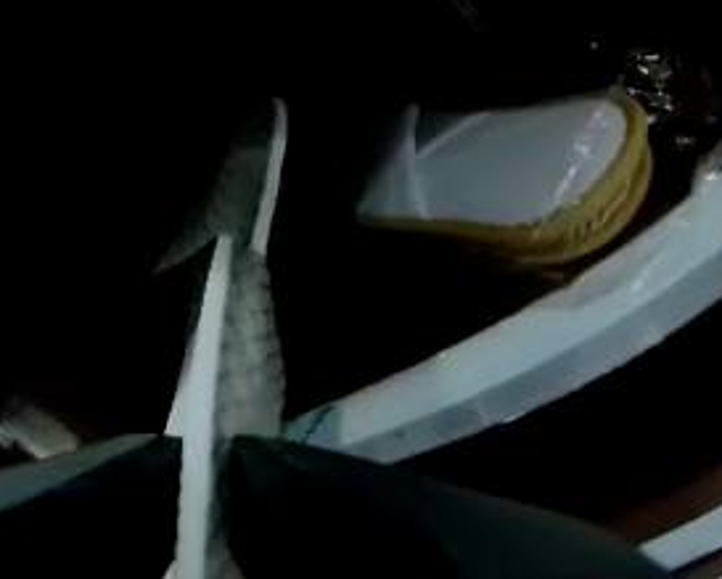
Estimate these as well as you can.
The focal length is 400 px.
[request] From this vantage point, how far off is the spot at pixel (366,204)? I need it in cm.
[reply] around 27.5 cm
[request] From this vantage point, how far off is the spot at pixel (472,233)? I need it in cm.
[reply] around 19.7 cm
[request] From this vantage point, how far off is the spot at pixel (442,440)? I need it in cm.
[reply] around 16.4 cm
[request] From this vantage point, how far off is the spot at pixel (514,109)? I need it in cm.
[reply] around 20.3 cm
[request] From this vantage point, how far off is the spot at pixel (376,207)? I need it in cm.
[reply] around 26.3 cm
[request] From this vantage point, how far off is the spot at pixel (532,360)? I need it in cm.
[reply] around 15.0 cm
